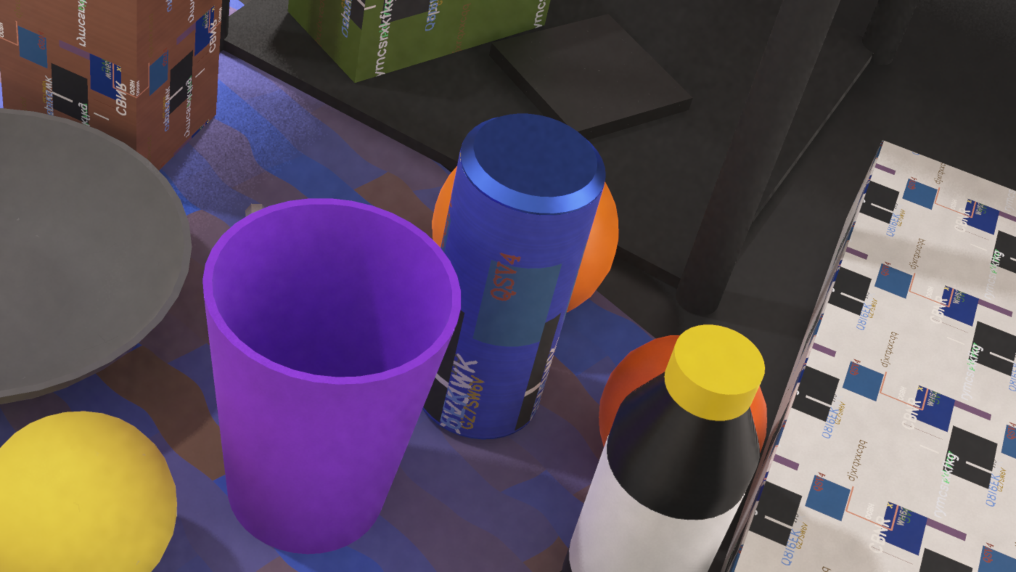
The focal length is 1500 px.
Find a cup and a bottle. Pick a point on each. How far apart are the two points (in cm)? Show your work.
Cup: pixel (323, 321), depth ≈ 56.4 cm
Bottle: pixel (674, 462), depth ≈ 49.3 cm
Gap in the image plane ≈ 13.1 cm
Depth gap = 56.4 − 49.3 = 7.1 cm
Straight-line distance = √(gap in the image plane² + depth gap²) = √(13.1² + 7.1²) = 14.9 cm
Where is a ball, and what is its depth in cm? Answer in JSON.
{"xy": [83, 497], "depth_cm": 48.8}
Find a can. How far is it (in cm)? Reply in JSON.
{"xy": [511, 267], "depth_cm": 54.0}
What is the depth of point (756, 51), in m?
0.834
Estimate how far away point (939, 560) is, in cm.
54.5
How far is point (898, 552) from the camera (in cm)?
54.4
